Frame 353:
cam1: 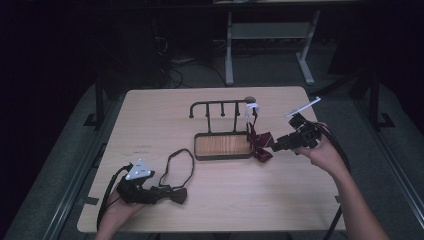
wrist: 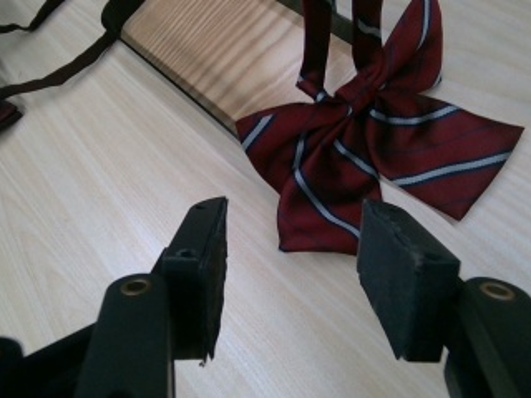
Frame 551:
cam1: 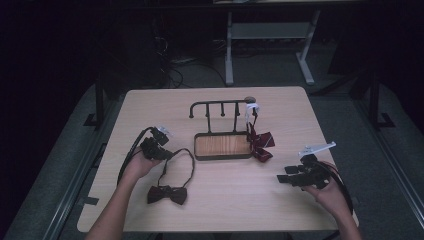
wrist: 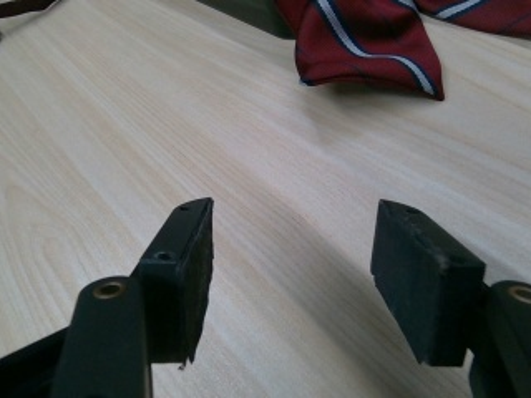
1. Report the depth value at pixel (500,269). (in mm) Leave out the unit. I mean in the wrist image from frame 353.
188
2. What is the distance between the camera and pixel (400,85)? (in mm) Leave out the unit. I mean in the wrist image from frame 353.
203
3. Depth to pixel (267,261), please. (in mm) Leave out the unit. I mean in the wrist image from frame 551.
145
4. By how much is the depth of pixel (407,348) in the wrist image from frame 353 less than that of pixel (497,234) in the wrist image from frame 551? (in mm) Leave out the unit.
50
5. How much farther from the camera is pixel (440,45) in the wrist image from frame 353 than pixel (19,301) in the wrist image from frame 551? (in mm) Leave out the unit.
29
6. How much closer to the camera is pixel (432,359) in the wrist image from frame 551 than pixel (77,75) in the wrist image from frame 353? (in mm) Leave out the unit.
228
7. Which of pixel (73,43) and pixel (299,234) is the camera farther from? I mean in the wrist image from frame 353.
pixel (73,43)
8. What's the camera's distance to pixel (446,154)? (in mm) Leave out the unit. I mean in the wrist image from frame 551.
142
